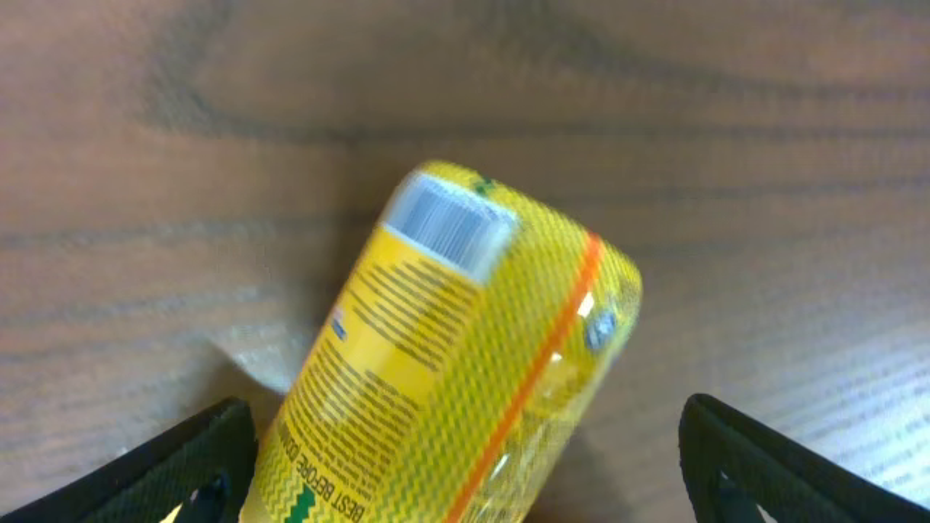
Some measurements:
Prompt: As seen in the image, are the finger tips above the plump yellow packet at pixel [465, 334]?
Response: No.

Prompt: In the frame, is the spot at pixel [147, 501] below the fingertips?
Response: Yes.

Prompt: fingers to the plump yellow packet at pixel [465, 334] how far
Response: 0.028 meters.

